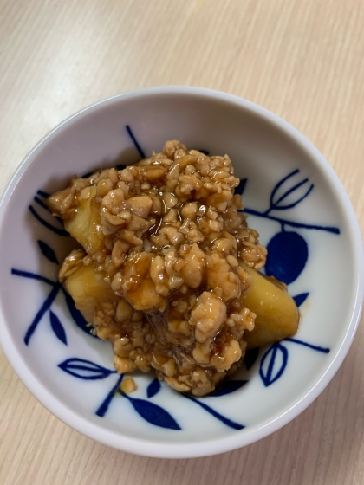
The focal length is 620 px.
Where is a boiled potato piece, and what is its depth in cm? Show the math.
Pixel: (269, 311)
Opposite edges: (241, 261), (276, 341)
Size in pixels = √((276 - 241)² + (341 - 261)²) = 87 px
Real size ≈ 2.9 cm
Distance from the camera = focal length · real size / size in pixels = 620 · 2.9 / 87 = 20.7 cm
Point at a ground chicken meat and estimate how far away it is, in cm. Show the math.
Pixel: (169, 263)
Opposite edges: (143, 159), (200, 395)
Size in pixels = √((200 - 143)² + (395 - 159)²) = 243 px
Real size ≈ 7.9 cm
Distance from the camera = focal length · real size / size in pixels = 620 · 7.9 / 243 = 20.2 cm
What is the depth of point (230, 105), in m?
0.218
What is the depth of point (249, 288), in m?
0.202
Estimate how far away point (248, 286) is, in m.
0.201
